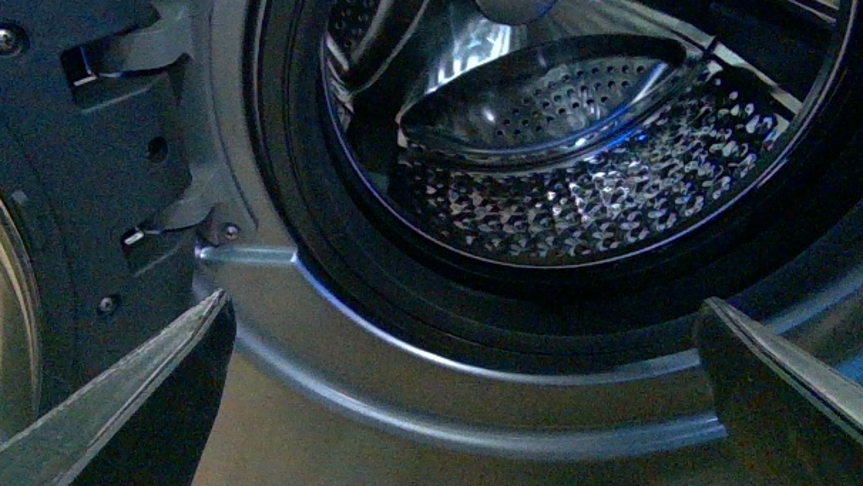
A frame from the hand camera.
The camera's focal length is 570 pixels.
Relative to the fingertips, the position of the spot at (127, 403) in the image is lower.
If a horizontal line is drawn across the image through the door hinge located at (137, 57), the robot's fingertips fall below it.
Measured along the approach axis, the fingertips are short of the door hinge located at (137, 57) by 16.2 cm.
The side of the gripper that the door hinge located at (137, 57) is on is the left.
